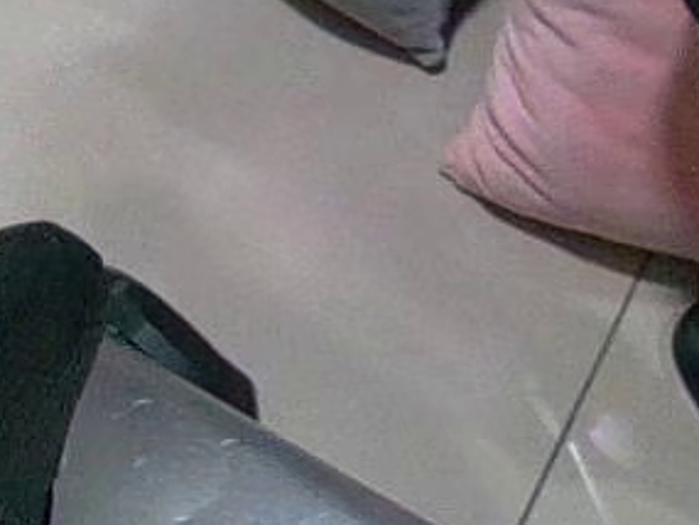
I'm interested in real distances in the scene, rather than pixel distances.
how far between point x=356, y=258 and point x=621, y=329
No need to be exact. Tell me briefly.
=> The distance is about 17 cm.
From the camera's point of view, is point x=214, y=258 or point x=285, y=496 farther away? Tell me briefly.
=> Point x=214, y=258 is further away.
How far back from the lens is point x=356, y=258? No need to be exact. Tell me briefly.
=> It's 65 cm away.
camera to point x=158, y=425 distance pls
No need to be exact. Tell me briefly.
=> That's 21 cm.
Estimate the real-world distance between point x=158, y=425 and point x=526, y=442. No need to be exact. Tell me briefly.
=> They're about 43 cm apart.
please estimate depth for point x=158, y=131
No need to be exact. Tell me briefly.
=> I'd estimate 69 cm.
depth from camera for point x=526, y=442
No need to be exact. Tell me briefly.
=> 60 cm from the camera.
